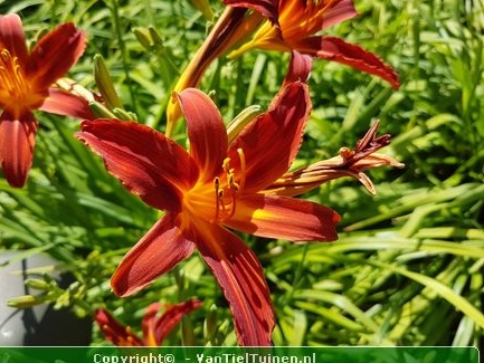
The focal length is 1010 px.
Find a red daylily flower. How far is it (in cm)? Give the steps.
Pixel: (214, 197)
Edges: (135, 123), (269, 344)
Size in the image = √((269 − 135)² + (344 − 123)²) = 258 px
True size ≈ 11.0 cm
Distance from the camera = focal length × true size ÷ size in the image = 1010 × 11.0 ÷ 258 = 43.1 cm
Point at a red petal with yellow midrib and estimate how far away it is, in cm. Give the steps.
Pixel: (238, 283)
Edges: (203, 221), (268, 345)
Size in the image = √((268 − 203)² + (345 − 221)²) = 140 px
True size ≈ 5.9 cm
Distance from the camera = focal length × true size ÷ size in the image = 1010 × 5.9 ÷ 140 = 42.6 cm
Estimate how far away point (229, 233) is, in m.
0.439
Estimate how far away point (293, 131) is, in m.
0.438
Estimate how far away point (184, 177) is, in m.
0.430
